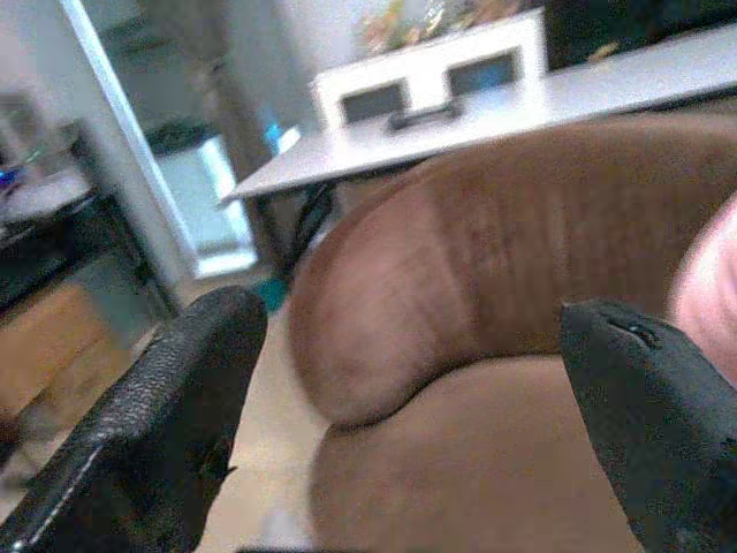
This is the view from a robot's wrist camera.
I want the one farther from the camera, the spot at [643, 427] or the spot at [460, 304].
Measured from the camera, the farther of the spot at [643, 427] and the spot at [460, 304] is the spot at [460, 304].
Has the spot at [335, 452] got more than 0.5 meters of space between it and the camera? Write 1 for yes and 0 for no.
1
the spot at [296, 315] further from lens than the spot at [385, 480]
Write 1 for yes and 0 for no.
1
